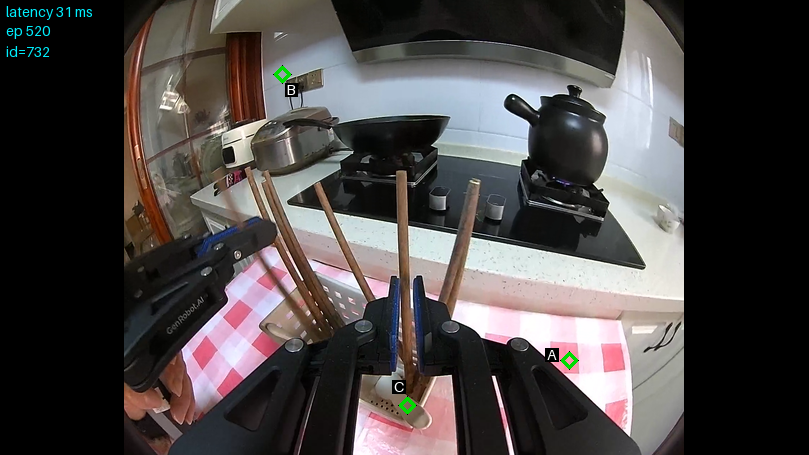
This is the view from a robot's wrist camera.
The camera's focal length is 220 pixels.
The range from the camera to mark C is 13 cm.
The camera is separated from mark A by 22 cm.
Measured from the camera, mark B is 83 cm away.
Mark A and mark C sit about 27 cm from each other.
